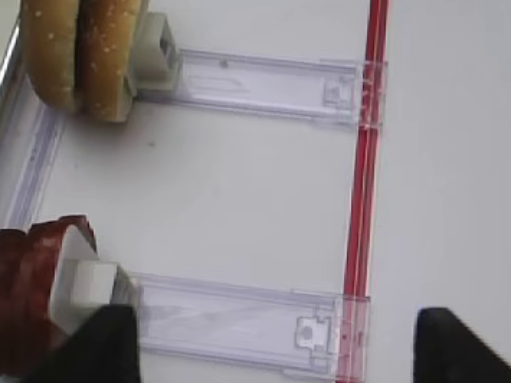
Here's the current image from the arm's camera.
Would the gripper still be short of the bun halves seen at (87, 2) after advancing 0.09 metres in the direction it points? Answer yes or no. yes
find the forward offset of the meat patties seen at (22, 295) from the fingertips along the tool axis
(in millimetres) 131 millimetres
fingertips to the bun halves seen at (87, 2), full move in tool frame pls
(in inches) left 3.3 inches, then up 1.1 inches, then forward 8.7 inches
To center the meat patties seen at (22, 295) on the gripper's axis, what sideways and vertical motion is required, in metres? left 0.095 metres, then down 0.068 metres
